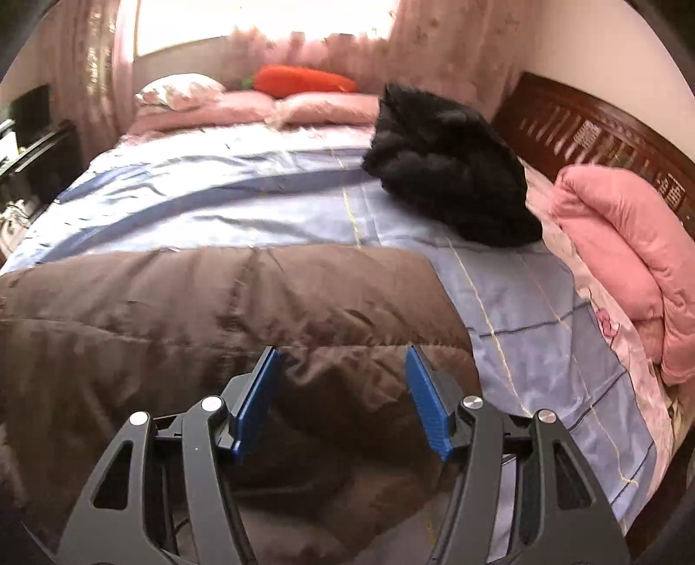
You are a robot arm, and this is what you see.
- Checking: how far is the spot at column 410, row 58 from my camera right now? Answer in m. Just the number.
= 0.966
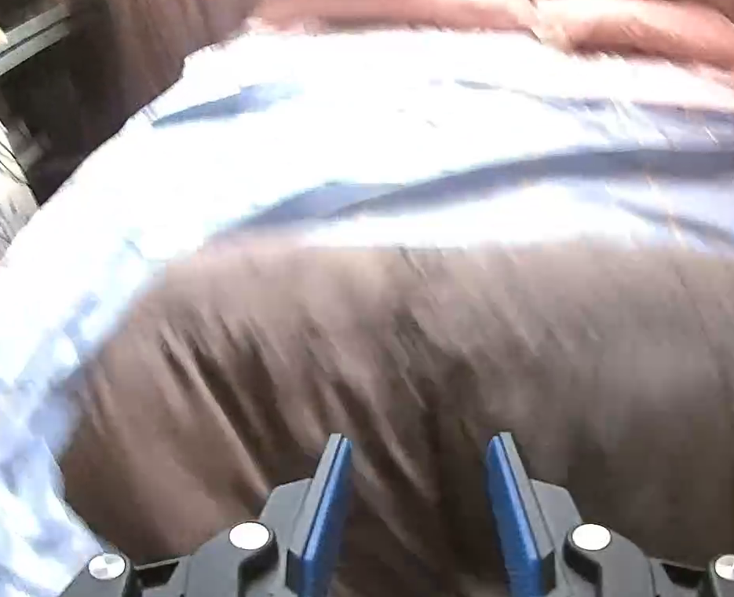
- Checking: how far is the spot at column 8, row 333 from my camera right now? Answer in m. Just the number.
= 0.349
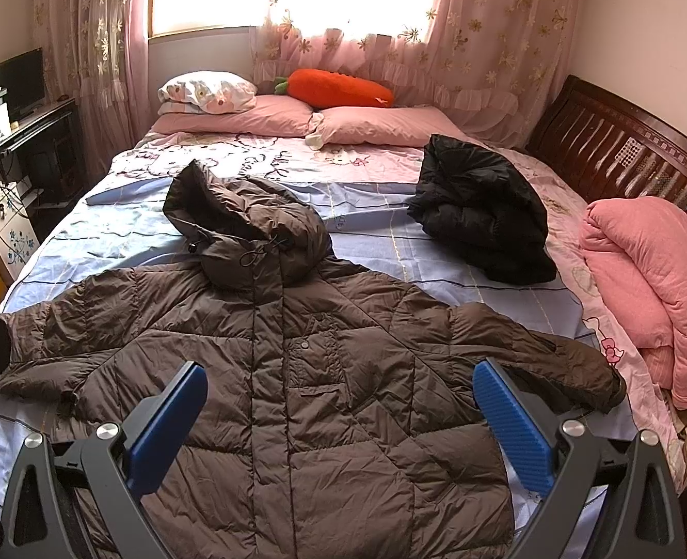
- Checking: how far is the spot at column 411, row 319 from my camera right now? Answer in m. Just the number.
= 0.511
